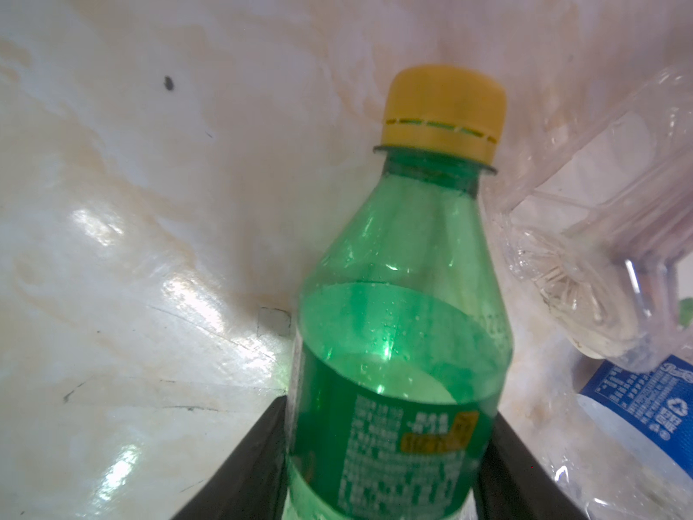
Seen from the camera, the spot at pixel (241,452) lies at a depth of 7 centimeters.
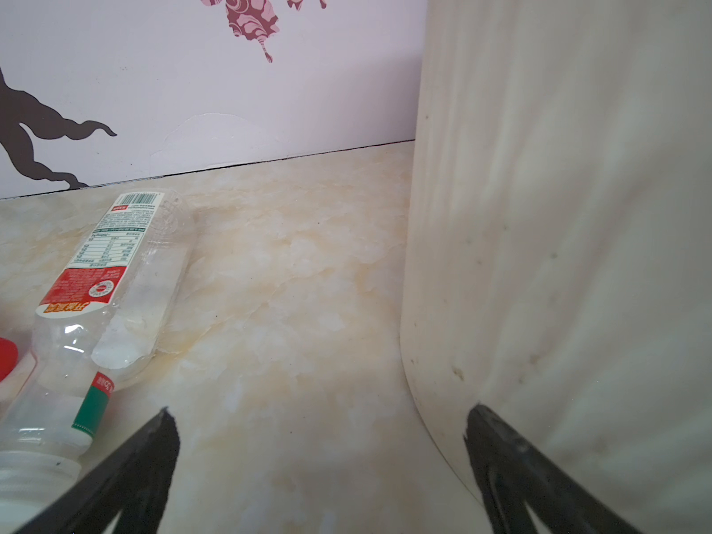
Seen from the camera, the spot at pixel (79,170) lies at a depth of 37 centimeters.
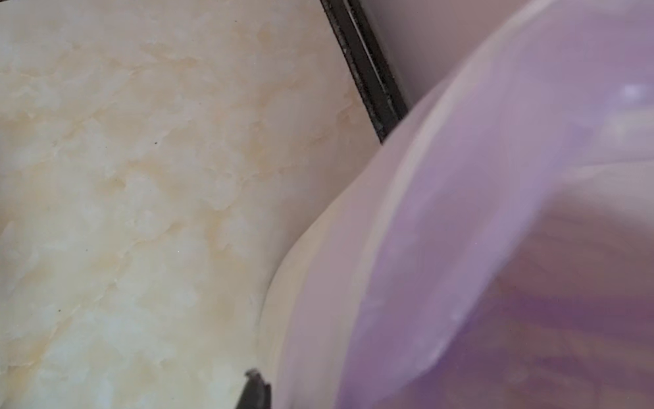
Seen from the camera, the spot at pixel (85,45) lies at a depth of 35 centimeters.
